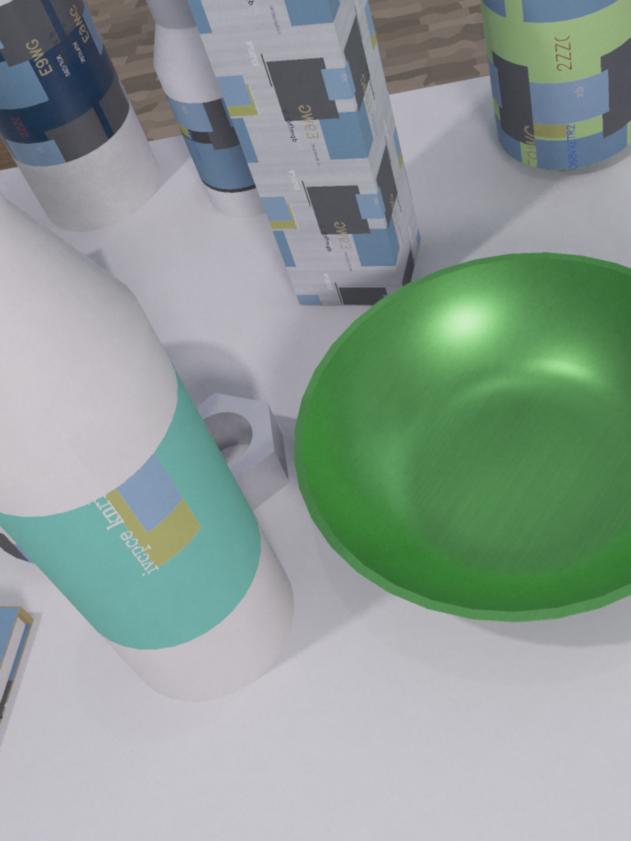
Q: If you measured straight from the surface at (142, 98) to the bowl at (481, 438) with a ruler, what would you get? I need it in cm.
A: 163.8 cm.
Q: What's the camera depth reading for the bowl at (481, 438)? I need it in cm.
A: 36.7 cm.
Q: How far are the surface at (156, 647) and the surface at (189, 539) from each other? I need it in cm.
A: 4.7 cm.
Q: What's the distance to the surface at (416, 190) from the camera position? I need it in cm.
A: 45.8 cm.
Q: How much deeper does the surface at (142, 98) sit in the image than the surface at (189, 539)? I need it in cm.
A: 157.9 cm.
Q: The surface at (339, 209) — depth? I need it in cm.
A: 38.3 cm.
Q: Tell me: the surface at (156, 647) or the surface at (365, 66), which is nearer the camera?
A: The surface at (156, 647).
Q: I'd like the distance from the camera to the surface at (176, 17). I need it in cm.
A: 40.4 cm.
